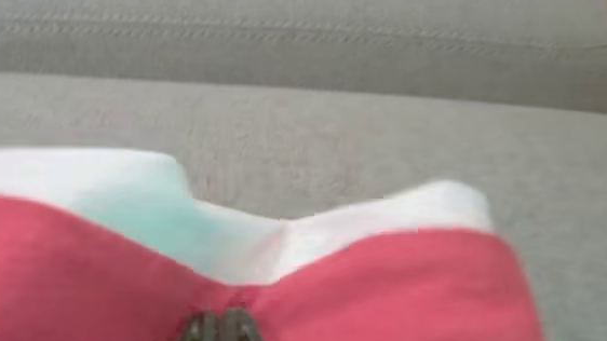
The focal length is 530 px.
> Say the depth of point column 594, row 230.
The camera sees point column 594, row 230 at a depth of 17.1 cm.
> Say the depth of point column 530, row 24.
The camera sees point column 530, row 24 at a depth of 40.1 cm.
> Say the depth of point column 442, row 16.
The camera sees point column 442, row 16 at a depth of 38.8 cm.
> Say the depth of point column 506, row 1.
The camera sees point column 506, row 1 at a depth of 40.7 cm.
> Say the depth of point column 240, row 82.
The camera sees point column 240, row 82 at a depth of 36.9 cm.
> Say the depth of point column 206, row 109.
The camera sees point column 206, row 109 at a depth of 20.7 cm.
> Measure point column 446, row 111 to point column 240, row 82, straight line.
The Euclidean distance from point column 446, row 111 to point column 240, row 82 measures 17.4 cm.
> Check whether the distance from the camera to point column 446, row 111 is below 10 cm.
nope
